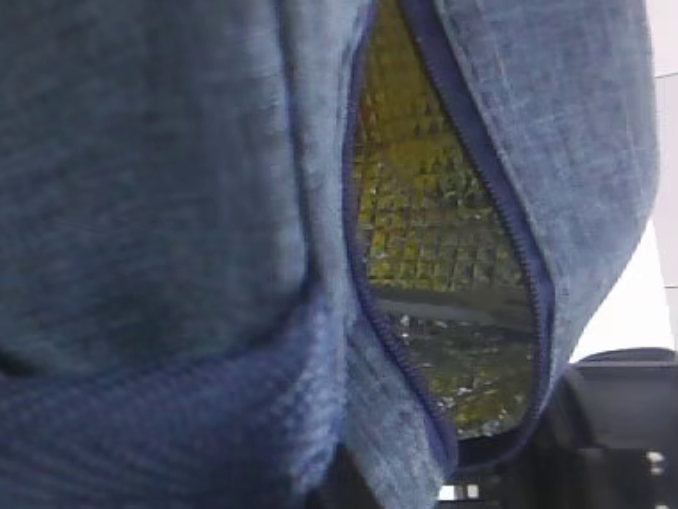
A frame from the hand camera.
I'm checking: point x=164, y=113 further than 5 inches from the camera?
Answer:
No
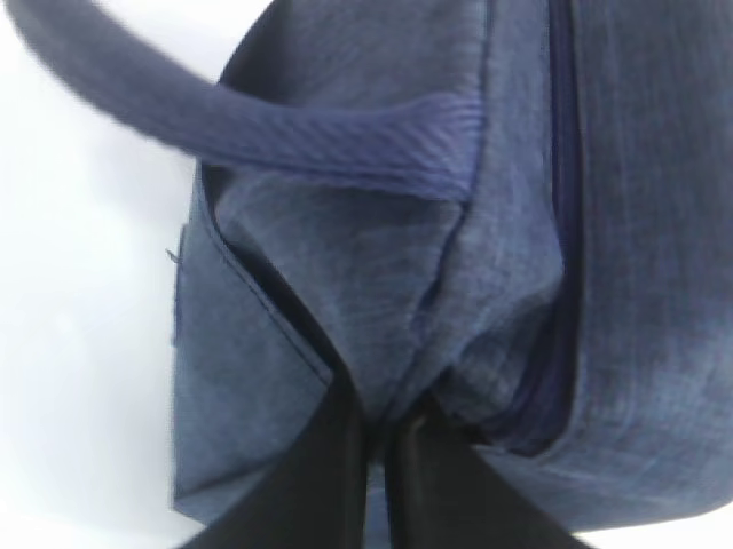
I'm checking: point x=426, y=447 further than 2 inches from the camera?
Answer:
Yes
